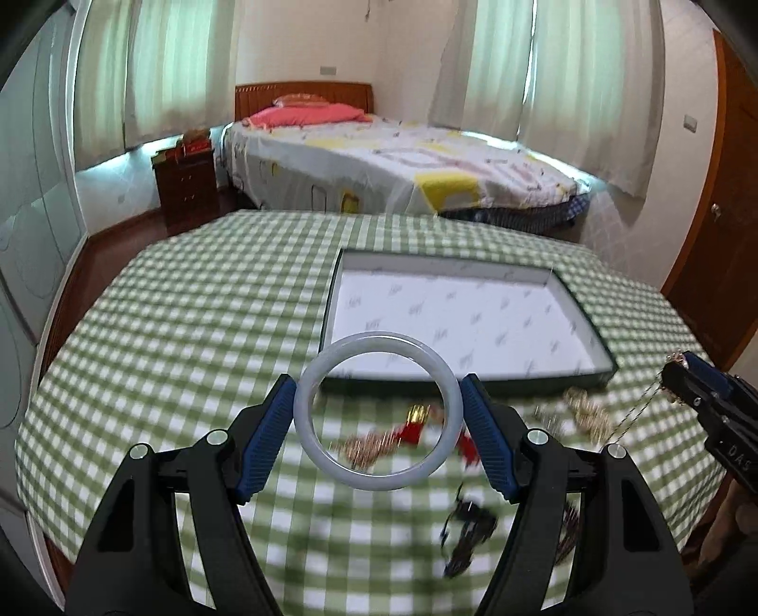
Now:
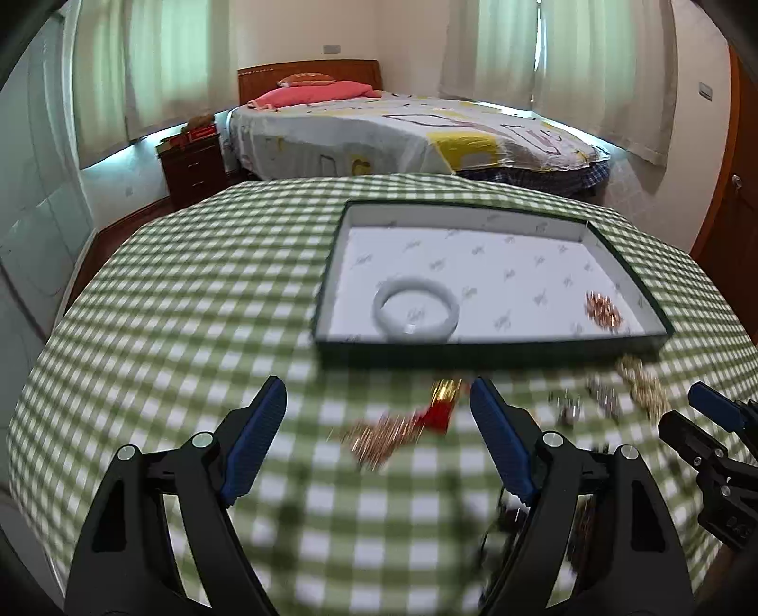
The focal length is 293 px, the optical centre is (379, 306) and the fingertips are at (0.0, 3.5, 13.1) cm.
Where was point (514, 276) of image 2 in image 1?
[481, 319]
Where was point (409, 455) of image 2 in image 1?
[389, 462]
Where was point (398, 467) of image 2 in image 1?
[381, 470]
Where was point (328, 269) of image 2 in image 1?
[327, 311]
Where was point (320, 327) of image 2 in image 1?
[320, 358]
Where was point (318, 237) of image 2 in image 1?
[314, 279]
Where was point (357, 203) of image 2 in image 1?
[348, 252]
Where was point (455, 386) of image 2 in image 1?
[425, 411]
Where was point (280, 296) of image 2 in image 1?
[285, 332]
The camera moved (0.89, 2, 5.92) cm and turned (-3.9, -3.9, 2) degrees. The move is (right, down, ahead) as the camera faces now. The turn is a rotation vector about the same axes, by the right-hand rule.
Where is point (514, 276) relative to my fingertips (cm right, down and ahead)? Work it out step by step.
Match in image 1: (481, 319)
Lens distortion: too large to triangulate
Depth by eye ≈ 27.8 cm
Right of the camera ≈ 13.9 cm
Down from the camera ≈ -3.1 cm
Offset = (right, down, depth) - fingertips = (13.9, -3.1, 27.8) - (0.0, 3.5, 13.1) = (13.9, -6.6, 14.7) cm
If I closed now, would that point be between the fingertips? no
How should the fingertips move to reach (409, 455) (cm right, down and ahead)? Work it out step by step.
Match in image 1: (389, 462)
Lens distortion: too large to triangulate
Depth by eye ≈ 15.5 cm
Right of the camera ≈ 1.7 cm
Down from the camera ≈ 8.7 cm
Offset = (right, down, depth) - fingertips = (1.7, 8.7, 15.5) - (0.0, 3.5, 13.1) = (1.7, 5.2, 2.4) cm
If I closed now, would that point be between the fingertips? no
